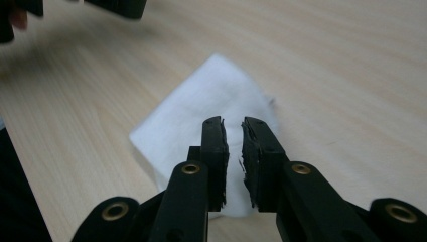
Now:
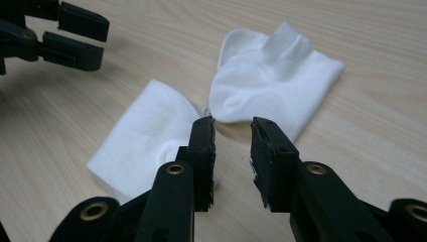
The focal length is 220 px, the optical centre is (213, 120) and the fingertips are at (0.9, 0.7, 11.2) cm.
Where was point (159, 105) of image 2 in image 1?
[219, 85]
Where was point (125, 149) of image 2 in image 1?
[173, 128]
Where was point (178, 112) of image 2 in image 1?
[241, 98]
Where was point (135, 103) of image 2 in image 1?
[190, 79]
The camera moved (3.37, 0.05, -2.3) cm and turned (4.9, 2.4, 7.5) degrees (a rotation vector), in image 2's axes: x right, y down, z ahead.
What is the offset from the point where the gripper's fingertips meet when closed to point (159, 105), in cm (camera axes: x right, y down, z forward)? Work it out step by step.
Match in image 1: (219, 85)
Lens distortion: small
Corrected for the turn = (219, 85) rotated by (-4.9, -2.4, -7.5) degrees = (206, 104)
Shift in x = 206 - 159 = 47 px
Pixels from centre = 206 - 213 = -7 px
Depth = (focal length · move right - pixels from centre · move ahead) / shift = (220 · 3.37 - (-7) · (-2.3)) / 47 = (741.4 - 16.1) / 47 = 725.3 / 47 = 15.4 cm
Right of the camera = (x - centre x) · depth / focal length = (159 - 213) · 15.4 / 220 = -3.8 cm
Down from the camera = (y - centre y) · depth / focal length = (105 - 120) · 15.4 / 220 = -1.1 cm
From the fingertips = (right, down, depth) - fingertips = (-3.8, -1.1, 15.4) - (0.9, 0.7, 11.2) = (-4.7, -1.8, 4.2) cm
If I closed now, would that point be between the fingertips? no
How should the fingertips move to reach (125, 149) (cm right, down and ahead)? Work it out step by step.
Match in image 1: (173, 128)
Lens distortion: small
Corrected for the turn = (173, 128) rotated by (-4.9, -2.4, -7.5) degrees = (166, 153)
Shift in x = 166 - 125 = 41 px
Pixels from centre = 166 - 213 = -47 px
Depth = (focal length · move right - pixels from centre · move ahead) / shift = (220 · 3.37 - (-47) · (-2.3)) / 41 = (741.4 - 108.1) / 41 = 633.3 / 41 = 15.4 cm
Right of the camera = (x - centre x) · depth / focal length = (125 - 213) · 15.4 / 220 = -6.2 cm
Down from the camera = (y - centre y) · depth / focal length = (149 - 120) · 15.4 / 220 = 2.0 cm
From the fingertips = (right, down, depth) - fingertips = (-6.2, 2.0, 15.4) - (0.9, 0.7, 11.2) = (-7.1, 1.3, 4.2) cm
If I closed now, would that point be between the fingertips? no
